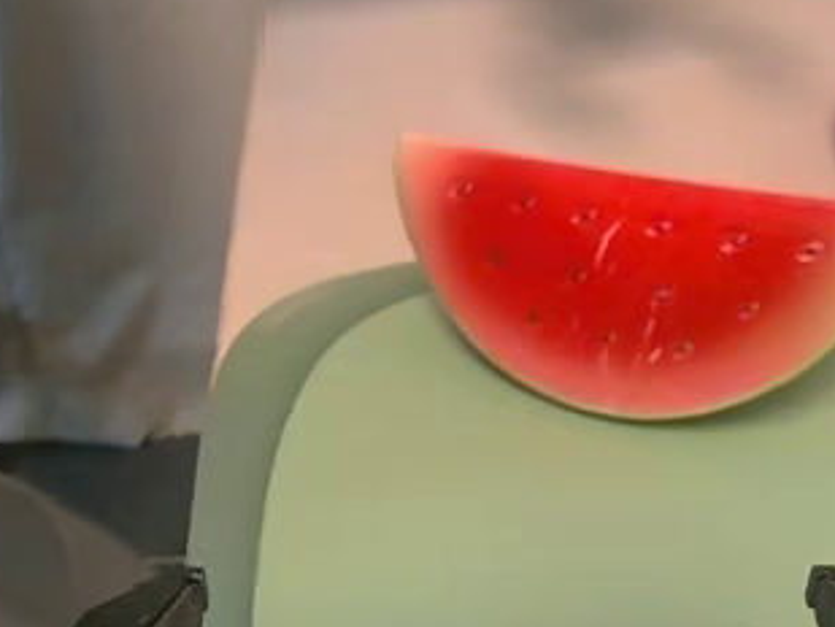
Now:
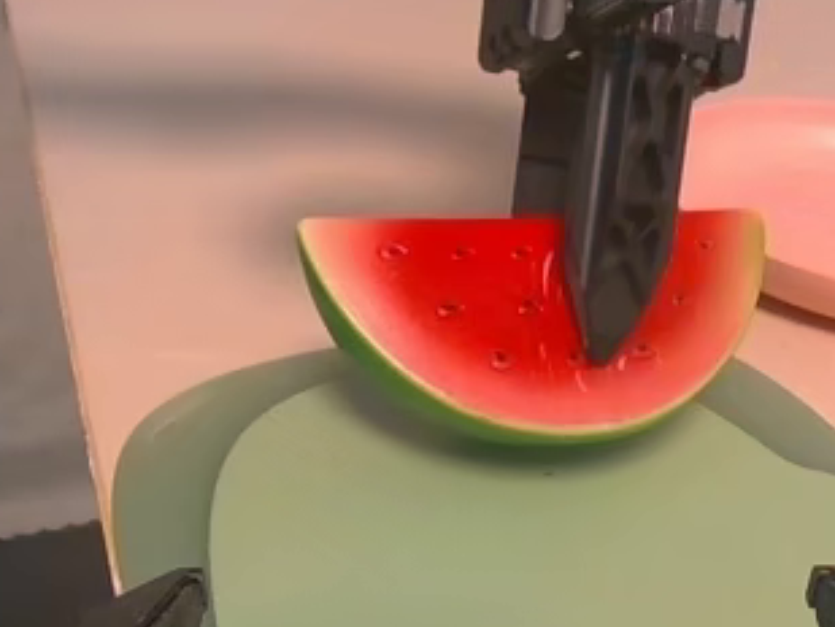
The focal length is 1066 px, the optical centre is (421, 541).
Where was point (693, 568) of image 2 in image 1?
[752, 512]
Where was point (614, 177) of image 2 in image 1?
moved
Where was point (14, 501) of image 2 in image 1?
hidden
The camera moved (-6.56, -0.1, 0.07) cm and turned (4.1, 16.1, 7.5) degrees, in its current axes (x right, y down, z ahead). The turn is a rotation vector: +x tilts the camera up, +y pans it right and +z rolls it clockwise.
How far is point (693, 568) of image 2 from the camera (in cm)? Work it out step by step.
In image 1: (752, 512)
Lens distortion: small
With the camera's turn undone = (752, 512) rotated by (-4.1, -16.1, -7.5) degrees = (442, 566)
Disparity in x = 442 - 693 = -251 px
Pixels from centre = 442 - 421 = 21 px
Depth = (focal length · move right - pixels from centre · move ahead) / disparity = (1066 · (-6.56) - 21 · 0.07) / (-251) = (-6992.96 - 1.47) / (-251) = -6994.43 / (-251) = 27.9 cm
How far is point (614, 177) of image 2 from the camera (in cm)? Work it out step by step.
In image 1: it moved, so can't triangulate
Estimated depth ≈ 27.7 cm
